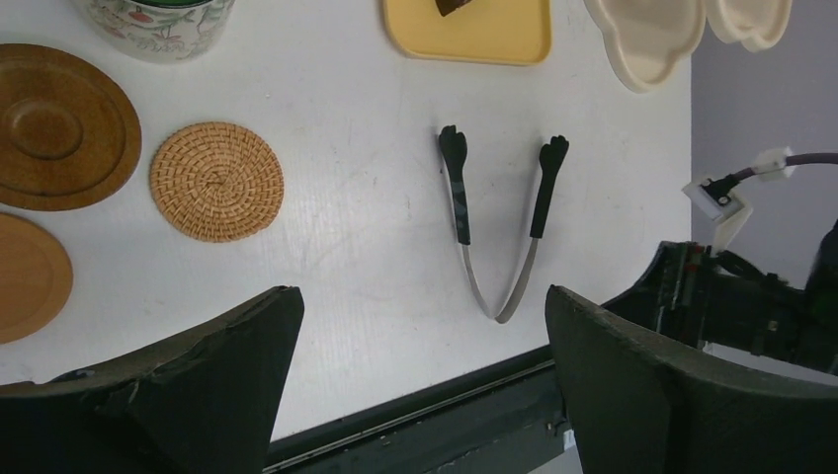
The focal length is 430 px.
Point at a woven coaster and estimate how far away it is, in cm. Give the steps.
Position in the image: (216, 172)
Opposite edges: (216, 122), (216, 242)
Span in the image = 242 - 122 = 120 px
Actual span ~ 9.7 cm
Depth = focal length * actual span / span in the image = 430 * 9.7 / 120 = 34.8 cm
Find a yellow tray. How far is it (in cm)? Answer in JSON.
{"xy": [496, 32], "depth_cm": 48.2}
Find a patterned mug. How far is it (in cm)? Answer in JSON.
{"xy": [161, 30], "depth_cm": 26.2}
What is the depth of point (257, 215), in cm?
36.5
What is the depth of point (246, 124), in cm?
36.0
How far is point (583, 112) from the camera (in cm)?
56.7
